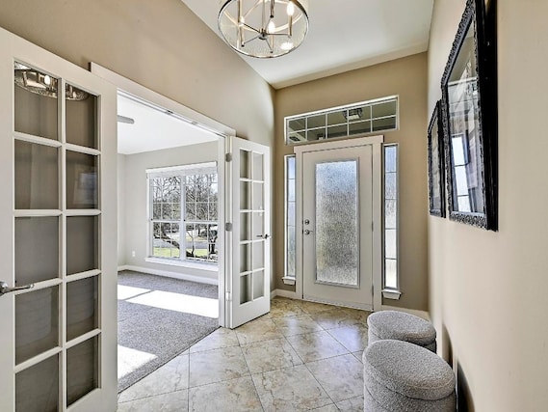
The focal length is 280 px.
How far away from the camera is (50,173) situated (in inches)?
57.1

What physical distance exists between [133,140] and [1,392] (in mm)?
4653

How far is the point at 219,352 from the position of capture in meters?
2.49

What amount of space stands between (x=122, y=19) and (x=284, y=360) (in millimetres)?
2864

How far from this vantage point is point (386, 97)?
11.0 ft

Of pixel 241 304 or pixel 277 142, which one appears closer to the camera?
pixel 241 304

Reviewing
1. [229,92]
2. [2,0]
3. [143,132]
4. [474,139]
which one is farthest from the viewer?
[143,132]

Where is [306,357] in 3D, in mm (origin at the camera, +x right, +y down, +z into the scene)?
(282, 1311, 2412)

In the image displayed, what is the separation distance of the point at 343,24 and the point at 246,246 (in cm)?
250

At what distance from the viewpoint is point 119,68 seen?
6.14ft

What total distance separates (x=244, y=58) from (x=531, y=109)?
3.17m

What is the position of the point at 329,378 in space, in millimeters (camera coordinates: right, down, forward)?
(425, 1316, 2128)

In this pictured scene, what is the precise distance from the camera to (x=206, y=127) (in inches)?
107

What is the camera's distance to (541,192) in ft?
2.12

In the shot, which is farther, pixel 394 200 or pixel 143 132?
pixel 143 132

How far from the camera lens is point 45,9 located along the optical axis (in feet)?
4.82

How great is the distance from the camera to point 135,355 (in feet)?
7.99

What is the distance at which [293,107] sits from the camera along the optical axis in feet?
13.0

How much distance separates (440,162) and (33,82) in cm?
234

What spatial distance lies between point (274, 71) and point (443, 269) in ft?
9.63

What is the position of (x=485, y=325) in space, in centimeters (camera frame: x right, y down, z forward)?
(77, 44, 103)

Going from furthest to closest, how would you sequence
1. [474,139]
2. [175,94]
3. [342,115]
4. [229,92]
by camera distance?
1. [342,115]
2. [229,92]
3. [175,94]
4. [474,139]
